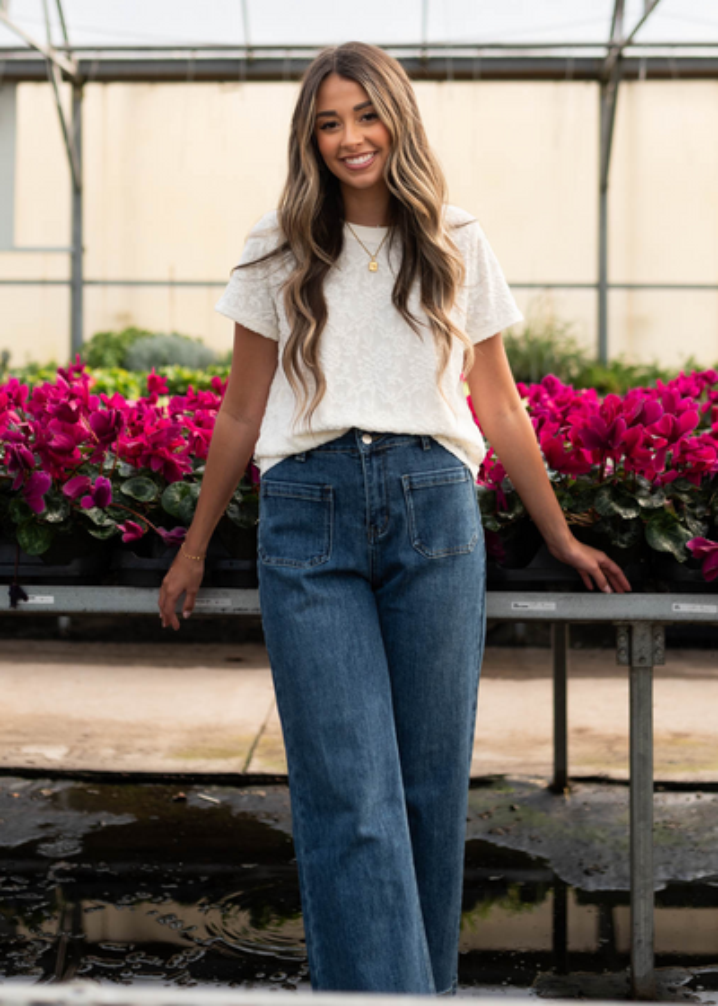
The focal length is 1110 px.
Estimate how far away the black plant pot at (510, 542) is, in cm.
212.9
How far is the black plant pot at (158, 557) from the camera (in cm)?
209.8
